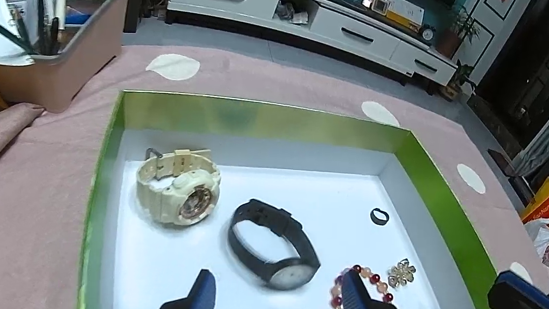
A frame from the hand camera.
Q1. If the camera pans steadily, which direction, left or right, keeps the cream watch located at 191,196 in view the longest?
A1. left

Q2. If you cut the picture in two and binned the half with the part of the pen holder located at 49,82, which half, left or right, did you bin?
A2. left

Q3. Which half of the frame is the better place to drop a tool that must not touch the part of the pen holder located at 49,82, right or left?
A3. right

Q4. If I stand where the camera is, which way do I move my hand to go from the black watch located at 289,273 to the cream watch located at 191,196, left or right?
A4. left

